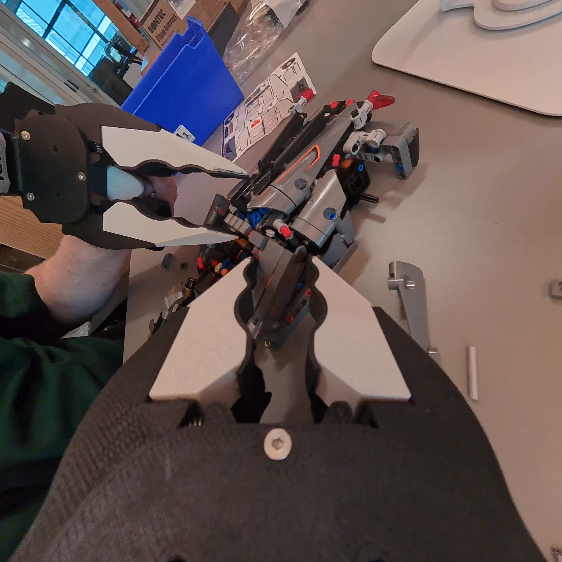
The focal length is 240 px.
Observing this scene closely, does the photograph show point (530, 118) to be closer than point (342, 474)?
No

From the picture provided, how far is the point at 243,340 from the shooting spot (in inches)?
3.07

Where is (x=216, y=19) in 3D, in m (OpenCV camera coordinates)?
(-0.132, -0.532, 0.480)

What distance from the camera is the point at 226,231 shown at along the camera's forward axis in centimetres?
18.6

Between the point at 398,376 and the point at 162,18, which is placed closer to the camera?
the point at 398,376

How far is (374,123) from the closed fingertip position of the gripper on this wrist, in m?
0.12

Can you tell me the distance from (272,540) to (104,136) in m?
0.23

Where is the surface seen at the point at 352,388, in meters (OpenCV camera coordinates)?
(0.020, 0.029, 0.064)

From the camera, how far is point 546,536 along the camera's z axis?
0.09m

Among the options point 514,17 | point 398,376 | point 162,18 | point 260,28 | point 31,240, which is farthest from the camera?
point 162,18

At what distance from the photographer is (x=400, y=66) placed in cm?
21.7

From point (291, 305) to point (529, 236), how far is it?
0.14 metres

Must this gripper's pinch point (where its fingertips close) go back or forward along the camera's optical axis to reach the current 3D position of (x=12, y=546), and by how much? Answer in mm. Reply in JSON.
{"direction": "forward", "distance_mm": 22}

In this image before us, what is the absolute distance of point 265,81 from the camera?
384 millimetres

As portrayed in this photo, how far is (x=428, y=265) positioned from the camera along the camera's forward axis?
14.3 centimetres

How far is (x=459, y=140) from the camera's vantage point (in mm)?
162

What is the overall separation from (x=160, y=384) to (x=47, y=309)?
41.5 cm

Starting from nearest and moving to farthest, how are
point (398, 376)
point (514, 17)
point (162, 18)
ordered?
1. point (398, 376)
2. point (514, 17)
3. point (162, 18)

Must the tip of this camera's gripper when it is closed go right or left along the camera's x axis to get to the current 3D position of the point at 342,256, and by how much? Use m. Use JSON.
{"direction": "right", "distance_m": 0.044}

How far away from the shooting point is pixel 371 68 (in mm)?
245

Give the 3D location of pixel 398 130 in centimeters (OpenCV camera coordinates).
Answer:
(7.7, -9.8, 15.4)

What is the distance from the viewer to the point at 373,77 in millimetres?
238

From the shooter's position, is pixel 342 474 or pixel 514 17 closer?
pixel 342 474

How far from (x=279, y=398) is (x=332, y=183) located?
148 mm

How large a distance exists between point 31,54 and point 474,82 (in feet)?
19.37

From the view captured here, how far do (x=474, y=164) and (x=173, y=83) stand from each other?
1.382ft

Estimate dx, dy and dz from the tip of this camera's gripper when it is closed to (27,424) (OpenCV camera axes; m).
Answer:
(-0.231, 0.145, 0.062)
